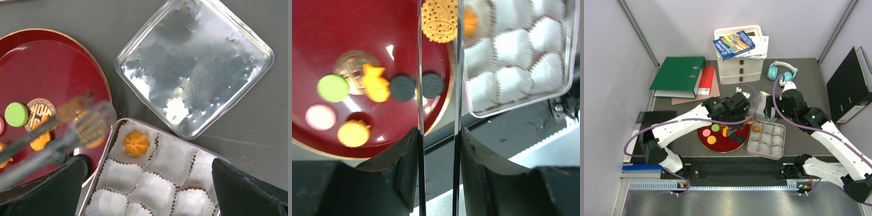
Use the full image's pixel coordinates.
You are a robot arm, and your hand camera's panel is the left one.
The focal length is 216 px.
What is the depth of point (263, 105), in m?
0.323
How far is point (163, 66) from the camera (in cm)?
34.7
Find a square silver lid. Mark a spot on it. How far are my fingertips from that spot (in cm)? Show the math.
Where the fingertips would meet: pixel (147, 163), depth ≈ 14.9 cm
Square silver lid: pixel (194, 63), depth ≈ 33.8 cm
Ahead = object depth - fingertip depth = 33.8 - 14.9 = 18.9 cm
Right of the fingertips ≈ 6.9 cm
Down from the fingertips ≈ -13.1 cm
Straight-line distance = √(ahead² + right² + down²) = √(18.9² + 6.9² + (-13.1)²) = 24.0 cm
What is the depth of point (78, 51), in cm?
37.0
